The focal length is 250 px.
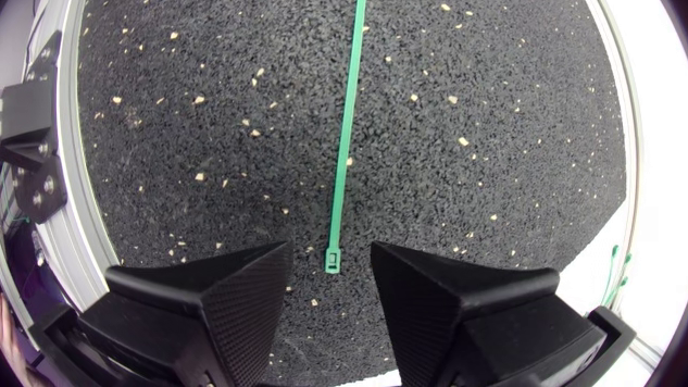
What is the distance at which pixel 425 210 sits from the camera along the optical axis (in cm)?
14.2

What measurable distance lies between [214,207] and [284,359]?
12.6 centimetres

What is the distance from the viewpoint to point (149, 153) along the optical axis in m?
0.118

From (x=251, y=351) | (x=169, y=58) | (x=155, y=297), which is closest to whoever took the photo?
(x=155, y=297)

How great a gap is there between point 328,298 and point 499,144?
0.493 ft

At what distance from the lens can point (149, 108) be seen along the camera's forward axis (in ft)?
0.367

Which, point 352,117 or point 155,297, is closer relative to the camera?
point 155,297

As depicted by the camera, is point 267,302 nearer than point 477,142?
Yes

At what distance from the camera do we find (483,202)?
0.146m

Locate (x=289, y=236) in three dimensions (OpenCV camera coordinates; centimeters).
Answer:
(-3.1, 2.4, 13.6)

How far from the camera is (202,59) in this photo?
4.37 inches

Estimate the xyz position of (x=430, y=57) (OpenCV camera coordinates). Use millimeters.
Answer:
(53, -80, 125)

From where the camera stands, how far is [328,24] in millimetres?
115

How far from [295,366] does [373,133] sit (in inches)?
7.09

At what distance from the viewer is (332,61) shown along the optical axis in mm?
120

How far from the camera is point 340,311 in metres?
0.150

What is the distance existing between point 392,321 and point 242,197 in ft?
0.325

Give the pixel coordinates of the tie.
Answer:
(348, 128)
